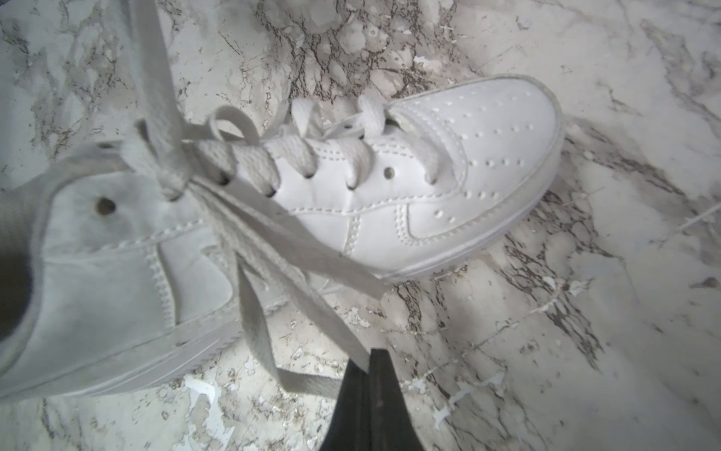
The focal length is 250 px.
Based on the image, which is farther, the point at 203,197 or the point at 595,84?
the point at 595,84

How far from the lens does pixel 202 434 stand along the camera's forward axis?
146 mm

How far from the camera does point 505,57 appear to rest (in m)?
0.184

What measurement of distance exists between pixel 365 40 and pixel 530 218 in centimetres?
17.6

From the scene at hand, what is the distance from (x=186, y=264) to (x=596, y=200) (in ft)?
0.694

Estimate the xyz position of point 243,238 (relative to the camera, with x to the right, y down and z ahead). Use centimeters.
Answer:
(-3.7, 0.4, 7.8)

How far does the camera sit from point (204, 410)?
5.86 inches

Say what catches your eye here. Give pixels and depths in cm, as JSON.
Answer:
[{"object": "knot", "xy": [176, 176], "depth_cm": 7.4}]

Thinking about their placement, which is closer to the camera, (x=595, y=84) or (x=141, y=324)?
(x=141, y=324)

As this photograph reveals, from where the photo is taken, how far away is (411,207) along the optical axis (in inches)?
3.93

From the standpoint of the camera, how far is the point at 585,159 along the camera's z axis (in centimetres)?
15.8

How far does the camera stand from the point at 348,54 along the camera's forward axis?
0.204m

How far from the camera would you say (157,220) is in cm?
7.8

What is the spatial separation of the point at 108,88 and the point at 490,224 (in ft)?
1.090

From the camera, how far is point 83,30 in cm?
25.6

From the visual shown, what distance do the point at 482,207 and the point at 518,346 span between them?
0.269 ft

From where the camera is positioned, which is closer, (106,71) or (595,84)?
(595,84)

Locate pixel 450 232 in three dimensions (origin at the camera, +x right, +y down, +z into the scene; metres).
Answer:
(0.038, 0.004, 0.107)
